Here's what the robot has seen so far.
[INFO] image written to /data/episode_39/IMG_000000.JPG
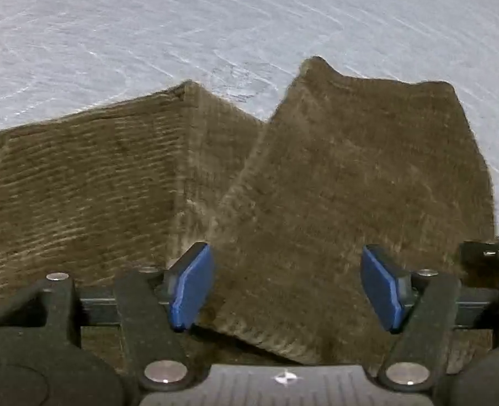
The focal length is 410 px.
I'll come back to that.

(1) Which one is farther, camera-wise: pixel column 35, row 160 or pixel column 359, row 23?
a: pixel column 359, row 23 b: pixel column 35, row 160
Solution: a
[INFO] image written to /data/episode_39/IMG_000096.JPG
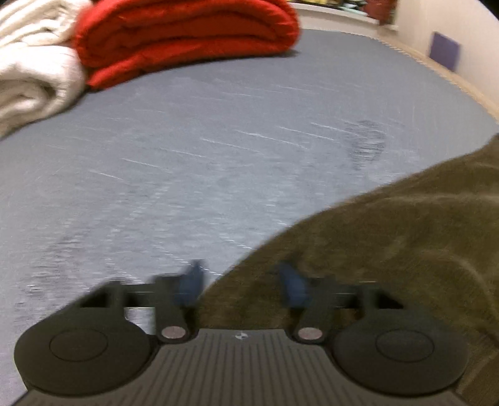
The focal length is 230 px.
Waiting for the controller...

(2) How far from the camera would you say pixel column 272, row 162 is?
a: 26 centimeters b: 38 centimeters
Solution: a
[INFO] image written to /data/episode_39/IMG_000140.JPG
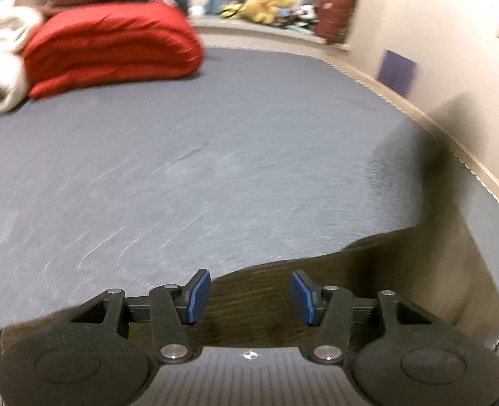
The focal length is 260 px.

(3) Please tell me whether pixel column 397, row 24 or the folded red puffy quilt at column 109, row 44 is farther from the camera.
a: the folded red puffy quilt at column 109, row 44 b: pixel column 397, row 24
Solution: b
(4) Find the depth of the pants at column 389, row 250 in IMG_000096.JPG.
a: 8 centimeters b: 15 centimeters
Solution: b
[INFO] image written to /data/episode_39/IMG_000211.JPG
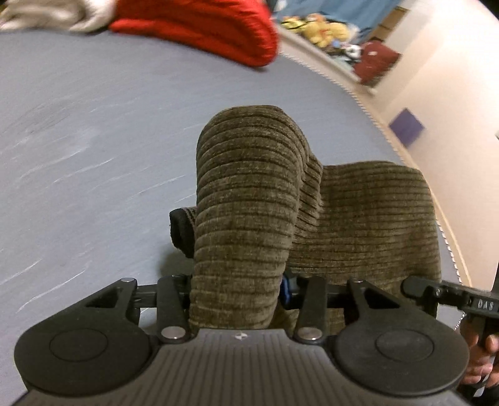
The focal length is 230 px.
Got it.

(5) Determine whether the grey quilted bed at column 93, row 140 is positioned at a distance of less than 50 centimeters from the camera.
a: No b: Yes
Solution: b
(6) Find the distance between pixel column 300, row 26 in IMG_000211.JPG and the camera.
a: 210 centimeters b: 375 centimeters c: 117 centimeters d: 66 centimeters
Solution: c
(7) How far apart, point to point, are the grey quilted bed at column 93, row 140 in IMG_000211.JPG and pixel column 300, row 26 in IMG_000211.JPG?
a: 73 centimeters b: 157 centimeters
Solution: b
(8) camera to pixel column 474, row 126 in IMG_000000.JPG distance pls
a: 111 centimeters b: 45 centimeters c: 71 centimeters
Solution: b
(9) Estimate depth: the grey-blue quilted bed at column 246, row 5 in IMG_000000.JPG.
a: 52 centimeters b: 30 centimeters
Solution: a
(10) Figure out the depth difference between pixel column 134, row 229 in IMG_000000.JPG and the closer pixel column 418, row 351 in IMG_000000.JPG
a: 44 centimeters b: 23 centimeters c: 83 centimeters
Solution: b
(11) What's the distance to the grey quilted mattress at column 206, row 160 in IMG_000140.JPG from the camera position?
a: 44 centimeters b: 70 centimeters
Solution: a
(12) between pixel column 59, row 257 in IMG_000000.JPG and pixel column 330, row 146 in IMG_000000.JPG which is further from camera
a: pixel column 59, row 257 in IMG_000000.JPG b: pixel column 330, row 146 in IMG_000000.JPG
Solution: b
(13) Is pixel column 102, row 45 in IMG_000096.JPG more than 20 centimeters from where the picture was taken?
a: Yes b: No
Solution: a
